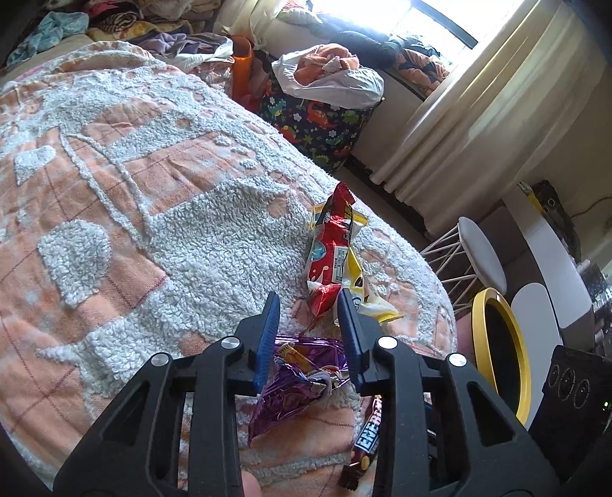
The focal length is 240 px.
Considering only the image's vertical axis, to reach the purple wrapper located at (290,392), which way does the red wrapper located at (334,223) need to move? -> down
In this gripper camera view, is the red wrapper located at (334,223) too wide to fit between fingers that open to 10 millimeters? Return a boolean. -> true
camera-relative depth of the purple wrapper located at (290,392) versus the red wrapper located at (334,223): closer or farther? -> closer
